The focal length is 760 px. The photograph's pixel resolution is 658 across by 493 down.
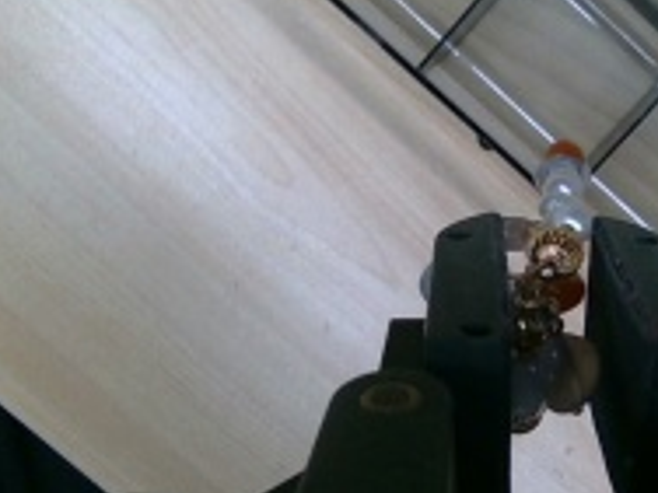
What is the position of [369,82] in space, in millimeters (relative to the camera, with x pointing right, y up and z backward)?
(14, 54, -254)

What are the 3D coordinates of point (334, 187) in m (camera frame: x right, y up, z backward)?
(0.003, 0.020, -0.262)

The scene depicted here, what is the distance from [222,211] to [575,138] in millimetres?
122

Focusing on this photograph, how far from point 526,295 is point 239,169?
0.183 m

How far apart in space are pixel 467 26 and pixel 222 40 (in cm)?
8.1

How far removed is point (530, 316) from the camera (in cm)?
9.5

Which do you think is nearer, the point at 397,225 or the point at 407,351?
the point at 407,351

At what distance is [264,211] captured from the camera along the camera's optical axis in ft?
0.882

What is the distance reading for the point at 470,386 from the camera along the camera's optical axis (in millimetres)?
76

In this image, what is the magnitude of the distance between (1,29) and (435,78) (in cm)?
14.6

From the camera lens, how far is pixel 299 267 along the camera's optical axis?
0.269 metres

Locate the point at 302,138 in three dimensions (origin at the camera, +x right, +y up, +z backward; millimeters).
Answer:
(-8, 36, -262)

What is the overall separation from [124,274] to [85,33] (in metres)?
0.082

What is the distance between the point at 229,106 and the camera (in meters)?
0.266

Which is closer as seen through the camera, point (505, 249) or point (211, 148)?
point (505, 249)

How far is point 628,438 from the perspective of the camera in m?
0.078

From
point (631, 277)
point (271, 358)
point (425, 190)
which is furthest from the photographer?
point (271, 358)

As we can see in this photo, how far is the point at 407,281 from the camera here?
0.261 m

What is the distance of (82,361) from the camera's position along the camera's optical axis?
0.962ft

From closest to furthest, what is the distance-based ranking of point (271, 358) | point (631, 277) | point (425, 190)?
point (631, 277) → point (425, 190) → point (271, 358)

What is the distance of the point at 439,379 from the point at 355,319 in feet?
0.626

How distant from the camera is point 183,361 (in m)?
0.284

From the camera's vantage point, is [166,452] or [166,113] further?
[166,452]
